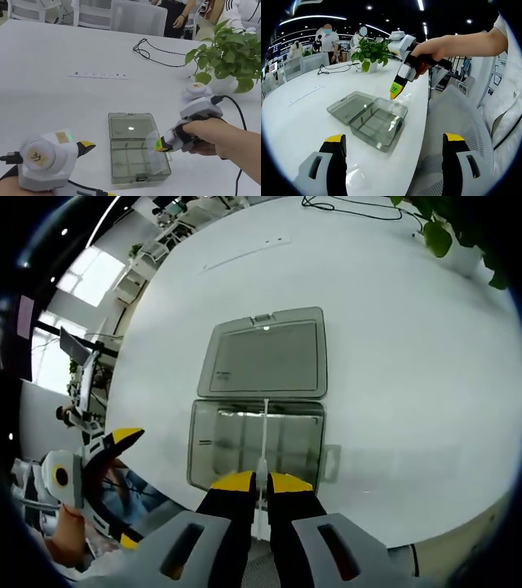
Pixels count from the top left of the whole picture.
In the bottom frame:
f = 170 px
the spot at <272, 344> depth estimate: 210 millimetres
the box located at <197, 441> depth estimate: 213 millimetres
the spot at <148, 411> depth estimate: 337 millimetres
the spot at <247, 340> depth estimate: 226 millimetres
